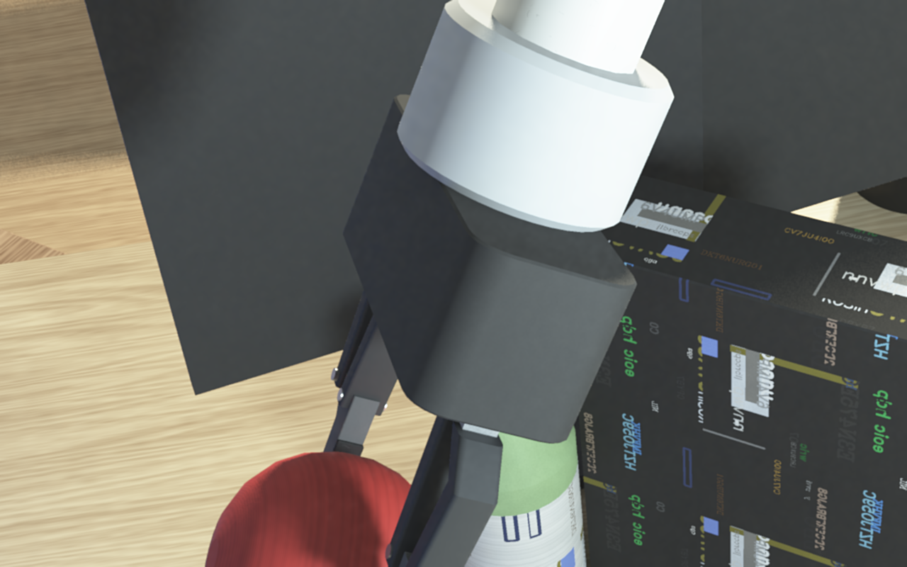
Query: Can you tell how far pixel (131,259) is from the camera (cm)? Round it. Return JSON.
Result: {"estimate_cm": 110}
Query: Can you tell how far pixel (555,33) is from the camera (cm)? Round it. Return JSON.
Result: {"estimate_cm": 47}
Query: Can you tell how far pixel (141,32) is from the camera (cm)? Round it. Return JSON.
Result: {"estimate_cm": 75}
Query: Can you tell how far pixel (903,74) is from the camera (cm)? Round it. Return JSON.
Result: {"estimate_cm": 92}
